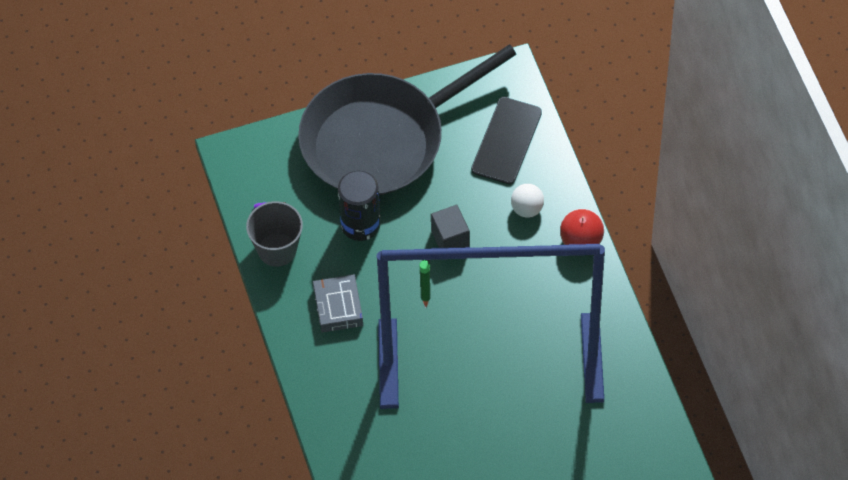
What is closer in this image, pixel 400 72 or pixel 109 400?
pixel 109 400

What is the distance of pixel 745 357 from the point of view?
211.85 inches

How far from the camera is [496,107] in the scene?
500.3 centimetres

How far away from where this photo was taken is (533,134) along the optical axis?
16.333ft

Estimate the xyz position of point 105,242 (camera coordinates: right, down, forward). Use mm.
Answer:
(-634, 5, 5883)

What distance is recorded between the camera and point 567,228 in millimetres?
4822

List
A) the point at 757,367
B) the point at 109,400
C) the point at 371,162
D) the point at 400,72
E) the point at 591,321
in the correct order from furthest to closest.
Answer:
the point at 400,72, the point at 109,400, the point at 757,367, the point at 371,162, the point at 591,321

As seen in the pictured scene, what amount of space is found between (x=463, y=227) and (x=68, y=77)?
1522 mm

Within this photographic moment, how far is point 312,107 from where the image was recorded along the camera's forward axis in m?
4.974

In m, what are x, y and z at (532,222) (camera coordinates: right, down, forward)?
(0.180, -0.029, 4.896)

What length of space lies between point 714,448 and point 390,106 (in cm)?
106.7

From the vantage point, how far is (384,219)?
4905 millimetres

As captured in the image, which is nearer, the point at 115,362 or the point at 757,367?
the point at 757,367

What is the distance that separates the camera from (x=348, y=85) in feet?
16.408

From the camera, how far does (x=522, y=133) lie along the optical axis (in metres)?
4.976

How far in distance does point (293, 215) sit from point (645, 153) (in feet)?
4.313

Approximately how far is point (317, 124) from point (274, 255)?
0.287 metres
